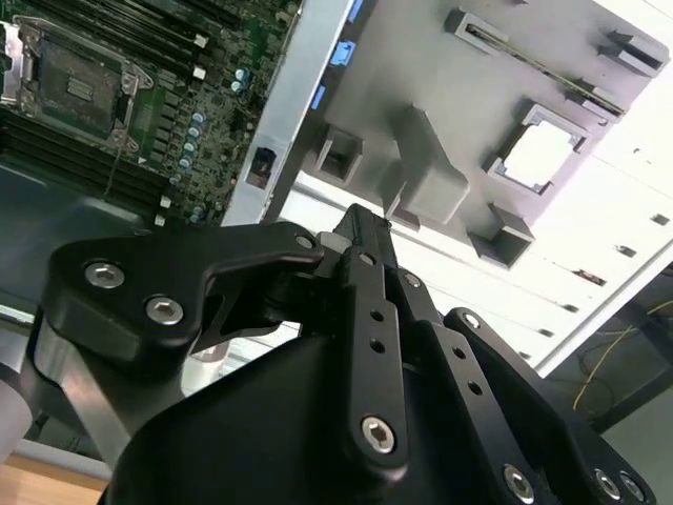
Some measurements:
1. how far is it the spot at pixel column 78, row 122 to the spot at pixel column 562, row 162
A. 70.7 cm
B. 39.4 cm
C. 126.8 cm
B
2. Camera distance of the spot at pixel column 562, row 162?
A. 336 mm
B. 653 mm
A
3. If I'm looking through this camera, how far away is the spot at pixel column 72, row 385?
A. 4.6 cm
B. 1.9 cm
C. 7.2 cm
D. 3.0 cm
C
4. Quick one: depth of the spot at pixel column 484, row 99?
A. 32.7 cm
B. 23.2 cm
A
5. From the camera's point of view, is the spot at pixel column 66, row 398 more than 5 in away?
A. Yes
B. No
B
